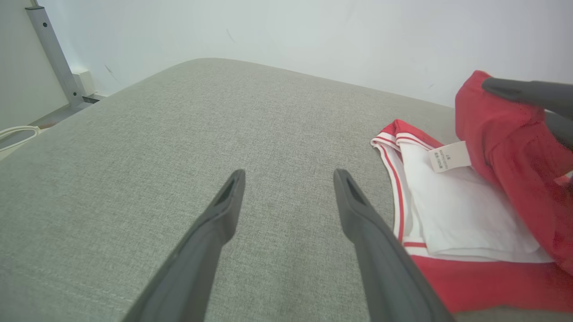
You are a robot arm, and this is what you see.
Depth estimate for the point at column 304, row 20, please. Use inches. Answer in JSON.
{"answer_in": 22.0}
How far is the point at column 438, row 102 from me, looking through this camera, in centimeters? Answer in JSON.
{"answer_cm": 60.5}
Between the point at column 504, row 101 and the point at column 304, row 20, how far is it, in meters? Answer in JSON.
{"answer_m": 0.542}
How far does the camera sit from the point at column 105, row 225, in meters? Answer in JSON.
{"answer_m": 0.167}
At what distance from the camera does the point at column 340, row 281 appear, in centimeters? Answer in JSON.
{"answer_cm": 16.1}
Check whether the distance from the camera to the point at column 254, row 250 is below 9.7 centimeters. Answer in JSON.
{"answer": false}
